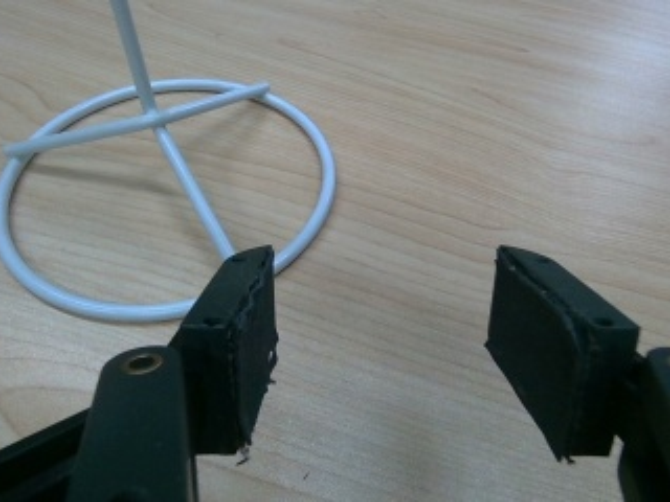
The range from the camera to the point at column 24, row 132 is 0.20 metres.
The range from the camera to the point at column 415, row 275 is 0.17 metres.
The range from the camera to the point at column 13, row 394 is 0.14 metres.
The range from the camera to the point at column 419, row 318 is 0.16 metres.
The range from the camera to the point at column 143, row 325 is 0.15 metres.
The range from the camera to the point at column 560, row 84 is 0.25 metres.
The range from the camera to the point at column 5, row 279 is 0.16 metres.
